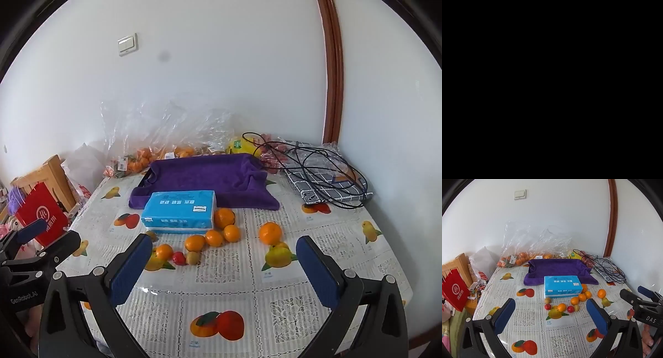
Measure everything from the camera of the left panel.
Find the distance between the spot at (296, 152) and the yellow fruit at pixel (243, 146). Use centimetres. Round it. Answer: 19 centimetres
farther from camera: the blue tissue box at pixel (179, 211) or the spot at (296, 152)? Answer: the spot at (296, 152)
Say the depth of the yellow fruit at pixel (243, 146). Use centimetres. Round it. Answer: 58 centimetres
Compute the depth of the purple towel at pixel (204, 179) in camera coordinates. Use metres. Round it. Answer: 0.51 metres
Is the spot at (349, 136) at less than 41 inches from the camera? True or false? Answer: true
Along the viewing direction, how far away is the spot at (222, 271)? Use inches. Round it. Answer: 11 inches
